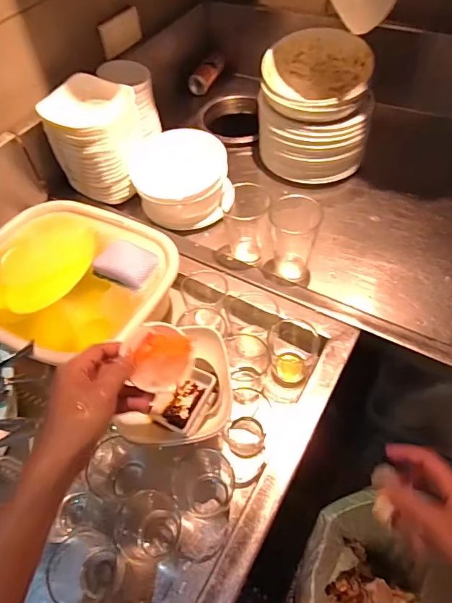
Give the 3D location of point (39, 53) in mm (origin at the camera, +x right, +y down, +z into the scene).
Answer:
(-366, -485, 826)

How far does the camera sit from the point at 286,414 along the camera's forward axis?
25.13 inches

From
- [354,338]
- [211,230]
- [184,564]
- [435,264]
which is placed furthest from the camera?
[211,230]

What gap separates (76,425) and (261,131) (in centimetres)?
77.4

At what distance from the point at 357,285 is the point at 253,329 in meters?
0.213

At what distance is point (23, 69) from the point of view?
803 mm

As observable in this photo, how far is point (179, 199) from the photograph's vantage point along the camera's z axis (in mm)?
842

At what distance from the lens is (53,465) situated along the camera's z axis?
1.095ft

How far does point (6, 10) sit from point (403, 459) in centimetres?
92.4

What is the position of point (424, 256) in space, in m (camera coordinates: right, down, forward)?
(0.380, -0.086, 0.806)

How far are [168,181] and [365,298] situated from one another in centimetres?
44.5

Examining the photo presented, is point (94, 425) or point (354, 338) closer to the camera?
point (94, 425)

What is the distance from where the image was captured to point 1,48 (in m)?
0.749

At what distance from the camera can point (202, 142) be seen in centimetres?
87.5

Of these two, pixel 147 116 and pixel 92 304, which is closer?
pixel 92 304

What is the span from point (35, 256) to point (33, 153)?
0.241 meters

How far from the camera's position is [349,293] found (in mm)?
776

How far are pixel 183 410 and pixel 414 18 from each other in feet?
4.065

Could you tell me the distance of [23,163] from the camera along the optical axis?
2.733 feet

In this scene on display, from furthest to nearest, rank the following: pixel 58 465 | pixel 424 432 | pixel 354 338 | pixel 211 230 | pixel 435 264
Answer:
pixel 424 432 > pixel 211 230 > pixel 435 264 > pixel 354 338 > pixel 58 465

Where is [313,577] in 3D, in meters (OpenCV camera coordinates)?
(0.154, 0.485, 0.742)

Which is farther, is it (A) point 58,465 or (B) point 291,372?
(B) point 291,372

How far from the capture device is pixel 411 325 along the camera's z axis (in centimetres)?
72.9
